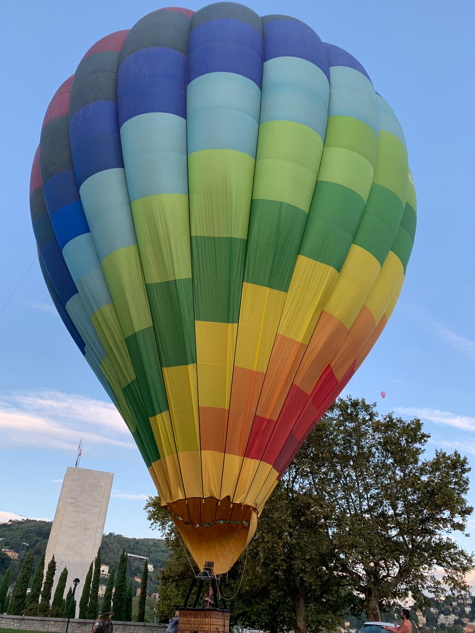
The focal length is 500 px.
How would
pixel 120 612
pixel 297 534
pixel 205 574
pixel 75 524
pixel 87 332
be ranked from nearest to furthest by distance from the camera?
pixel 205 574, pixel 87 332, pixel 297 534, pixel 120 612, pixel 75 524

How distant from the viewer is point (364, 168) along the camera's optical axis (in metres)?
9.14

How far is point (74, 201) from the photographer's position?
364 inches

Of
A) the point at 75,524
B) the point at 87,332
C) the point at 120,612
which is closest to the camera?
the point at 87,332

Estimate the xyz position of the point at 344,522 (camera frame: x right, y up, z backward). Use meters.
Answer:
(3.49, -6.69, -16.23)

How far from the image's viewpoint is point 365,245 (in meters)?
9.15

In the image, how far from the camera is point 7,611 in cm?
3014

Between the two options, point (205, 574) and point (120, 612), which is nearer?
point (205, 574)

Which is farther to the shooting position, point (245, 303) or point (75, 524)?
point (75, 524)

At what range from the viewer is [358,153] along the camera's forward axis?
30.0 feet

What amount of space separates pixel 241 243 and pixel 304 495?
1225 centimetres

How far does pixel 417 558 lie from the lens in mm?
16094

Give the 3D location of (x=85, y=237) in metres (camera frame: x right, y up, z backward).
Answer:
(-2.74, 1.42, -9.02)

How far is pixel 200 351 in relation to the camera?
25.2 ft

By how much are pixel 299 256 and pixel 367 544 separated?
11.6 m

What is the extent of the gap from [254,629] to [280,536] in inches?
256

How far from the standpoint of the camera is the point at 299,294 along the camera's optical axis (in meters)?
8.19

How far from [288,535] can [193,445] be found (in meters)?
11.5

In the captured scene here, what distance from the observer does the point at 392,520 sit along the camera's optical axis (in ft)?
54.7

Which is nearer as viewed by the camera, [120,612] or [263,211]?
[263,211]

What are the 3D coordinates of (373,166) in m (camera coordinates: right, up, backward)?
(2.58, 2.85, -9.52)

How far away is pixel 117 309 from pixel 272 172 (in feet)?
11.2

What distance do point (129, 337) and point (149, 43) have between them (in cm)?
554
